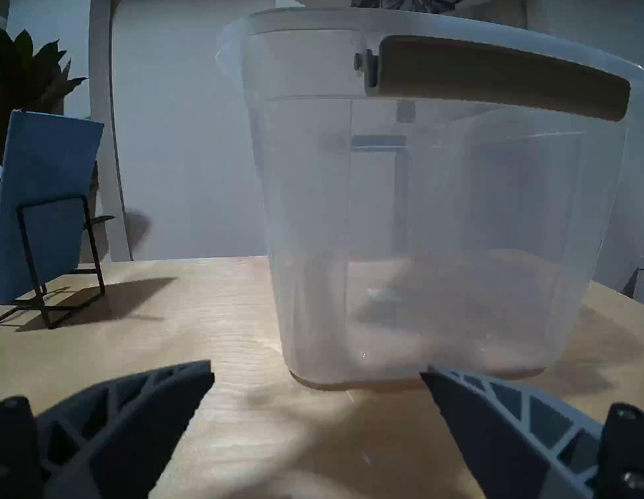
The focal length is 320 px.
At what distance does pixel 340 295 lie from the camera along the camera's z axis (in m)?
0.195

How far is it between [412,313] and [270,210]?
109 millimetres

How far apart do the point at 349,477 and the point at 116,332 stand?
0.283 metres

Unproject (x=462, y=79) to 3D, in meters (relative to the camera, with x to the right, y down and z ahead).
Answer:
(0.058, -0.071, 0.129)

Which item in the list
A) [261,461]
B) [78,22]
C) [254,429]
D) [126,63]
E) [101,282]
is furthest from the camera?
[126,63]

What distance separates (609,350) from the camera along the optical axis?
25.6cm

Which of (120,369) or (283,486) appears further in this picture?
(120,369)

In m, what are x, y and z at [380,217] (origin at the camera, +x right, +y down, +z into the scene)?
(0.032, -0.018, 0.180)

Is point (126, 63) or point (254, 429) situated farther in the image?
point (126, 63)

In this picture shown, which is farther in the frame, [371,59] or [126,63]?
[126,63]

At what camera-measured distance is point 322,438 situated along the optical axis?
18.2 centimetres

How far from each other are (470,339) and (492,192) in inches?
3.95

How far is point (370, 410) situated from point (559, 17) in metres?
2.047

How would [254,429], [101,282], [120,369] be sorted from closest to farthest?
[254,429] < [120,369] < [101,282]

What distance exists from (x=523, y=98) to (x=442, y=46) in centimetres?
4.5

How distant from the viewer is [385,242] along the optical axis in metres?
0.185

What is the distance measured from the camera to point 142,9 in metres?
1.325

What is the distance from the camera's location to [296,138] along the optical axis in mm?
166

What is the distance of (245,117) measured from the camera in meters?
1.481

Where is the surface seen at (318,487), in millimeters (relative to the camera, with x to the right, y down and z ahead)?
(-2, 123, 149)

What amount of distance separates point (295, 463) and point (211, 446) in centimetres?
5.2

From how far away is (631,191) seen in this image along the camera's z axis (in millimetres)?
1564

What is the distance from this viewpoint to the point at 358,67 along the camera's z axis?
149 mm
